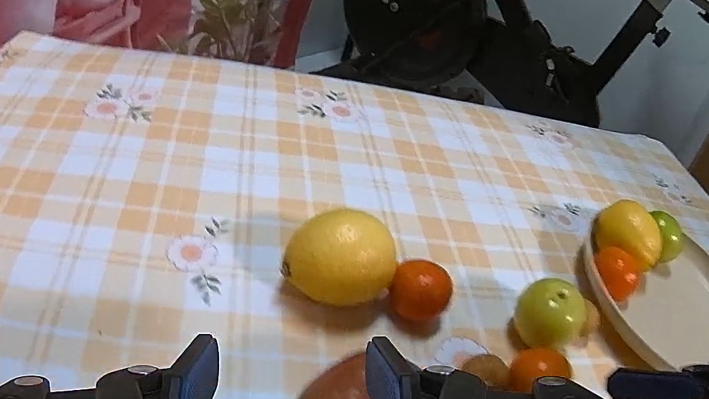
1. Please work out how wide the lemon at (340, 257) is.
About 62 mm.
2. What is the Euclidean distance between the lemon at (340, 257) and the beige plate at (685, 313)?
About 329 mm.
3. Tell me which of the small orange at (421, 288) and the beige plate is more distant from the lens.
The beige plate.
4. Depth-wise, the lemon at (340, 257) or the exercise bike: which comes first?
The lemon.
